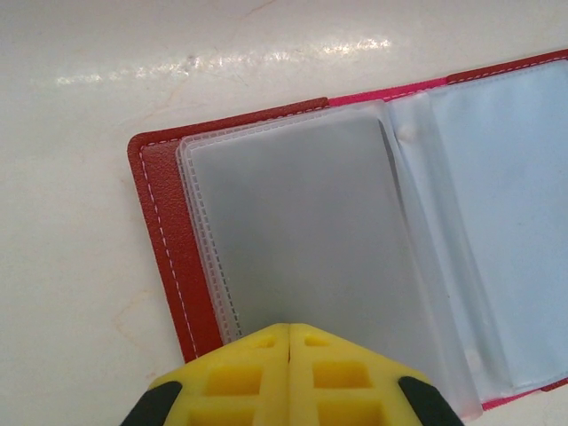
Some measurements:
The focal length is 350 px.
**Question:** What's the camera depth reading for the surface at x=91, y=370, in cm? A rough figure will do.
**Answer:** The depth is 9 centimetres.

**Question:** From the camera, how far is the surface at x=35, y=57, in cm? A rough figure will do.
**Answer:** The surface at x=35, y=57 sits about 10 centimetres away.

**Question:** Is the surface at x=48, y=19 at less than 20 centimetres from the camera? Write 1 for yes and 0 for no.
**Answer:** 1

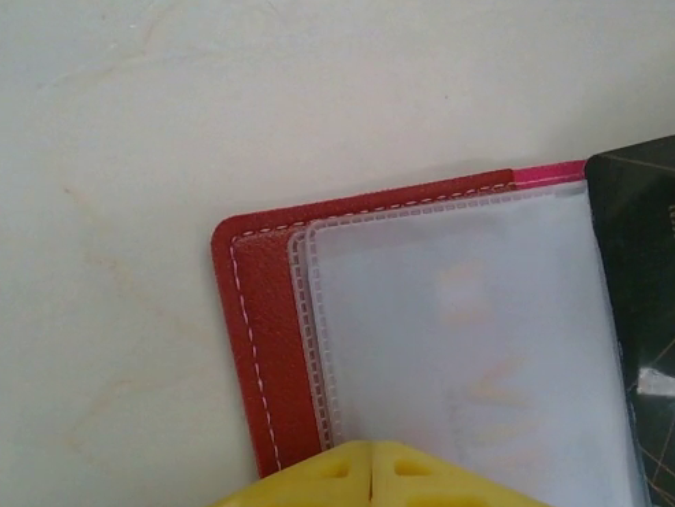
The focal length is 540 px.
**Question:** What's the camera depth reading for the surface at x=656, y=230, in cm? A rough figure will do.
**Answer:** The depth is 10 centimetres.

**Question:** From the camera, how far is the surface at x=3, y=77, in cm? A rough figure will do.
**Answer:** The surface at x=3, y=77 sits about 9 centimetres away.

**Question:** Is the surface at x=19, y=498 at less than 5 centimetres from the camera? Write 1 for yes and 0 for no.
**Answer:** 0

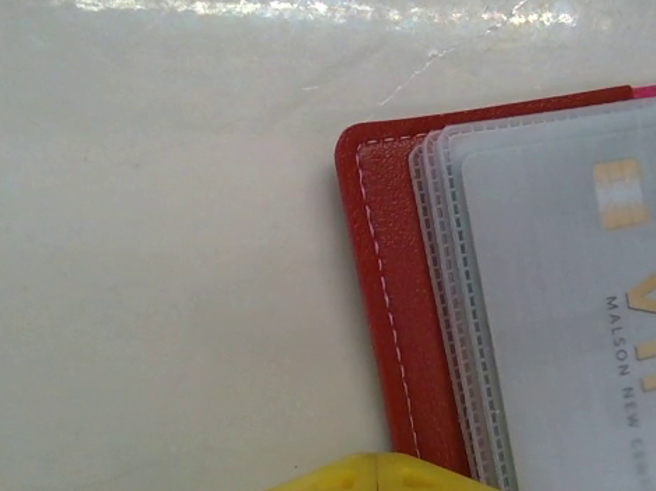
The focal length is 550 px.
**Question:** What's the camera depth reading for the surface at x=88, y=452, in cm? A rough figure will do.
**Answer:** The depth is 9 centimetres.

**Question:** From the camera, how far is the surface at x=346, y=195, in cm? A rough figure will do.
**Answer:** The surface at x=346, y=195 sits about 9 centimetres away.

**Question:** Is the surface at x=651, y=24 at less than 20 centimetres from the camera? Write 1 for yes and 0 for no.
**Answer:** 1

